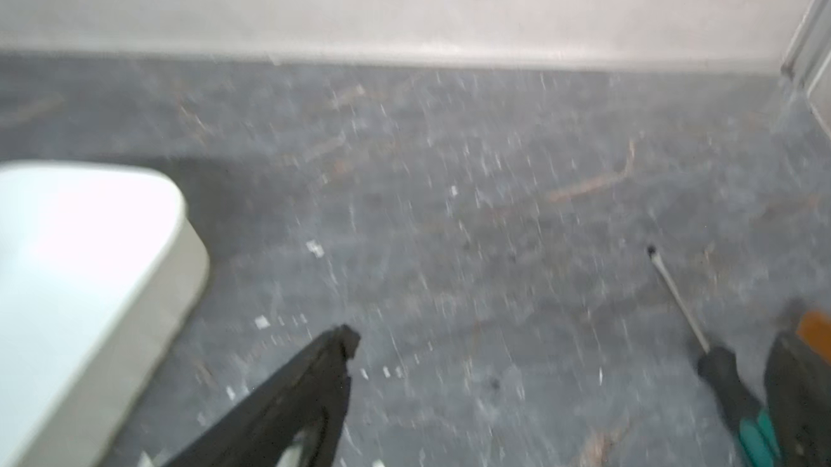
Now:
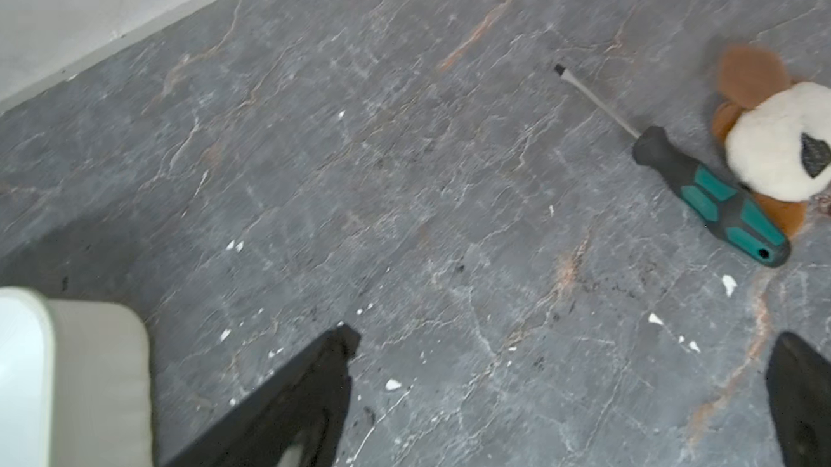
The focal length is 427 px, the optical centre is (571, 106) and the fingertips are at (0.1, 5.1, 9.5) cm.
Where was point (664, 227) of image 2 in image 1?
[707, 459]
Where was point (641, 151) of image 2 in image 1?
[709, 363]
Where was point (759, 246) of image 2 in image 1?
out of view
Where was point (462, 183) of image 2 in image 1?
[529, 304]
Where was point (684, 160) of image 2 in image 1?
[748, 397]
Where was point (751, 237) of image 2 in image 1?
out of view
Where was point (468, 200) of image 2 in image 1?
[527, 323]
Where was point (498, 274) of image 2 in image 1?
[528, 411]
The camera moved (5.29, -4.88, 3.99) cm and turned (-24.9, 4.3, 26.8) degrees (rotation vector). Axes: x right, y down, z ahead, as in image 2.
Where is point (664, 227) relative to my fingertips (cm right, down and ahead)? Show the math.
Match in image 1: (707, 459)
Lens distortion: small, but non-square pixels can throw off triangulation
Estimated depth: about 27.2 cm
Right of the camera: about 5.9 cm
Down from the camera: about 7.2 cm
Offset = (right, down, depth) - fingertips = (5.9, 7.2, 27.2) - (0.1, 5.1, 9.5) = (5.8, 2.1, 17.7) cm
Is that point where the fingertips would close? no
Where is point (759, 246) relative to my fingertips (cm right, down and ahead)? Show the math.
Match in image 1: out of view, so can't triangulate
Estimated depth: about 23.7 cm
Right of the camera: about 10.4 cm
Down from the camera: about 7.3 cm
Offset = (right, down, depth) - fingertips = (10.4, 7.3, 23.7) - (0.1, 5.1, 9.5) = (10.3, 2.2, 14.2) cm
Is that point where the fingertips would close? no
